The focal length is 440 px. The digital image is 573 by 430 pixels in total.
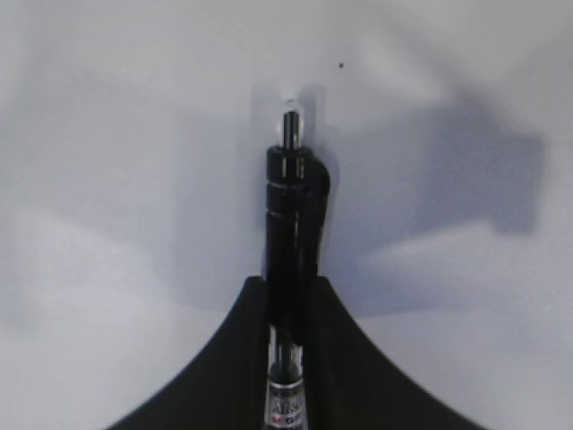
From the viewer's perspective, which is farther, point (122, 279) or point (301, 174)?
point (122, 279)

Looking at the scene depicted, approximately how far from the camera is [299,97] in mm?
107

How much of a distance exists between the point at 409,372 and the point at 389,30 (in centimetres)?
9.6

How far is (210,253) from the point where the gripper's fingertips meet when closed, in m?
0.023

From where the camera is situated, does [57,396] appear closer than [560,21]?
No

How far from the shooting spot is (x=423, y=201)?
11.4 cm

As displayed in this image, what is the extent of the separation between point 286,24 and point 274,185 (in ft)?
0.124

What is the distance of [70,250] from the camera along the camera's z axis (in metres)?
0.125

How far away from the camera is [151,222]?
121 millimetres

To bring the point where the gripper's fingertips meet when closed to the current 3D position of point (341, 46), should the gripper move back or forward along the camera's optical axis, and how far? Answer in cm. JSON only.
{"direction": "back", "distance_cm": 1.8}

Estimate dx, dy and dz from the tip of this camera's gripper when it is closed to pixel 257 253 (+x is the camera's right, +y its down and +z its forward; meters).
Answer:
(-0.007, -0.010, 0.001)

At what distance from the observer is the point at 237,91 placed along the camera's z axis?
108mm

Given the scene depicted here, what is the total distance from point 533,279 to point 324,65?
7.9 cm

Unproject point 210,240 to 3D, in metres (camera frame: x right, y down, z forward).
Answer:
(-0.021, 0.012, 0.121)

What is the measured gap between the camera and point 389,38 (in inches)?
4.01

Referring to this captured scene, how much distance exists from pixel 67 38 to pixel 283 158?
0.195ft

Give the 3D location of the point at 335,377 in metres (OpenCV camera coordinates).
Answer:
(0.008, 0.029, 0.072)

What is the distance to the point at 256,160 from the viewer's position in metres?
0.113

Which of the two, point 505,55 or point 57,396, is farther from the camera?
point 57,396

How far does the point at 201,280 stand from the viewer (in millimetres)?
126

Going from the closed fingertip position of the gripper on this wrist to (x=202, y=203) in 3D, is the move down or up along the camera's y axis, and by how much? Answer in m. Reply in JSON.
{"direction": "up", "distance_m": 0.024}

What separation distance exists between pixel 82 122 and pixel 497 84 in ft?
0.335

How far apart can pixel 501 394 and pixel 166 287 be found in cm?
10.4

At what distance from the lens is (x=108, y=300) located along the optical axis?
130 mm

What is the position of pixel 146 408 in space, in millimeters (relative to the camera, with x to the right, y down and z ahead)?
(-20, 30, 64)
